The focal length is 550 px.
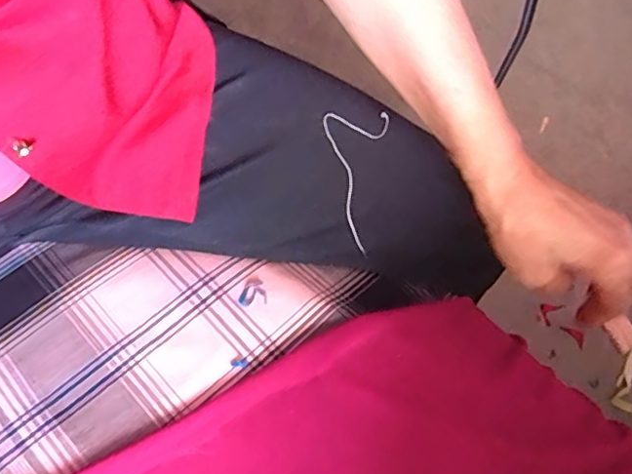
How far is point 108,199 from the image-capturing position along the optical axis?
1.155ft

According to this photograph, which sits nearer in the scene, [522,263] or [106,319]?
[522,263]

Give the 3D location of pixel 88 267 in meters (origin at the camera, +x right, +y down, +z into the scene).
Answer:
(-0.176, 0.023, 0.416)

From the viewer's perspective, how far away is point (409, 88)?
1.117ft

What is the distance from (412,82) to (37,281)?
0.310 meters

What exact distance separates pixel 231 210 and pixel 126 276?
0.101 m

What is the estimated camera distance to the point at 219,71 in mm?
393

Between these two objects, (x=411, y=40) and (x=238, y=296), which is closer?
(x=411, y=40)

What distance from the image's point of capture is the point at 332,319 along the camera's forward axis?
1.337ft

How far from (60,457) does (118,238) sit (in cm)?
15.1

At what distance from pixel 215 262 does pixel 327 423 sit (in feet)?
0.471

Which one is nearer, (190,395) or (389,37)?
(389,37)

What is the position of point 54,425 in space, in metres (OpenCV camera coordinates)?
(-0.176, 0.126, 0.367)

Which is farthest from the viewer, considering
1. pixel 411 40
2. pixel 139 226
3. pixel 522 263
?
pixel 139 226

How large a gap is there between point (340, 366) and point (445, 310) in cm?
10.1

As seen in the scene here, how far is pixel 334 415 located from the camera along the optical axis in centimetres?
37.9

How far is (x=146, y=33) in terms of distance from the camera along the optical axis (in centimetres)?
32.8

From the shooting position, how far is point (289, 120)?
0.400 meters

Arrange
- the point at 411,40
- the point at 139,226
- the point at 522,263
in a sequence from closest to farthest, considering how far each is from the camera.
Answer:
the point at 411,40
the point at 522,263
the point at 139,226

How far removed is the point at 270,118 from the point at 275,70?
0.045 m

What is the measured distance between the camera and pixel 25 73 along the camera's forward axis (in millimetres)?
273

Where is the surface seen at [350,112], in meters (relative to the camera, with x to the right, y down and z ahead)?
(0.026, -0.097, 0.422)

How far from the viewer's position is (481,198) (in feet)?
1.145
